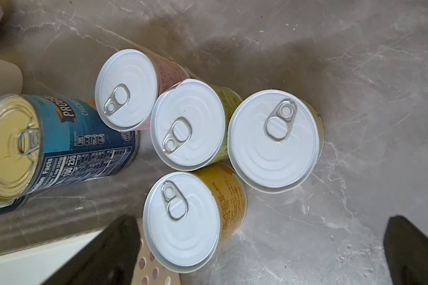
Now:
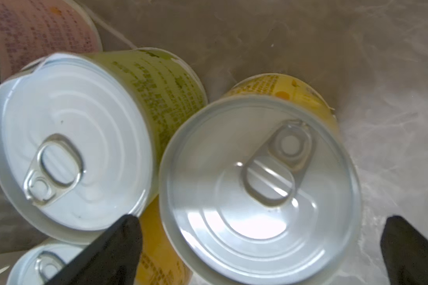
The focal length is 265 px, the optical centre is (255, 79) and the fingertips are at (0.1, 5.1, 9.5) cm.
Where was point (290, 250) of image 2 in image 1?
[287, 165]
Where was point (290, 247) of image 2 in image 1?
[287, 163]
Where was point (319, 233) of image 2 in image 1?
[300, 154]
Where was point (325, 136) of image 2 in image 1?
[301, 106]
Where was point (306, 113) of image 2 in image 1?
[293, 97]
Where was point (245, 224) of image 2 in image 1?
[266, 152]
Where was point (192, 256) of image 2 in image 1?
[241, 172]
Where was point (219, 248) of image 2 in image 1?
[254, 167]
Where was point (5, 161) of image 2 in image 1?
[155, 132]
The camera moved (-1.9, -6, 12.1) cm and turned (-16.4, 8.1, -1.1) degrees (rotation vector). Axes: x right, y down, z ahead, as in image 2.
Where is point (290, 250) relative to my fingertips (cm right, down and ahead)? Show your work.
In image 1: (287, 165)
Lens distortion: small
Corrected for the turn = (287, 165) rotated by (16.4, -8.1, 1.1) degrees = (248, 86)
Disparity in y = 86 - 250 = -164 px
Pixels from centre = 86 - 79 = 7 px
Depth = (focal length * move down - pixels from centre * move ahead) / disparity = (265 * (-6) - 7 * 12.1) / (-164) = (-1590 - 84.7) / (-164) = -1674.7 / (-164) = 10.2 cm
Right of the camera ~ 1.3 cm
Down from the camera ~ 6.2 cm
Offset = (right, down, depth) - fingertips = (1.3, 6.2, 10.2) - (0.1, 5.1, 9.5) = (1.2, 1.1, 0.7) cm
Between the fingers? maybe
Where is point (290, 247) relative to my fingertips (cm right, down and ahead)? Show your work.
In image 1: (287, 163)
Lens distortion: small
Corrected for the turn = (287, 163) rotated by (16.4, -8.1, 1.1) degrees = (248, 84)
Disparity in y = 84 - 247 = -163 px
Pixels from centre = 84 - 79 = 5 px
Depth = (focal length * move down - pixels from centre * move ahead) / disparity = (265 * (-6) - 5 * 12.1) / (-163) = (-1590 - 60.5) / (-163) = -1650.5 / (-163) = 10.1 cm
Right of the camera ~ 1.3 cm
Down from the camera ~ 6.0 cm
Offset = (right, down, depth) - fingertips = (1.3, 6.0, 10.1) - (0.1, 5.1, 9.5) = (1.2, 0.9, 0.6) cm
Between the fingers? maybe
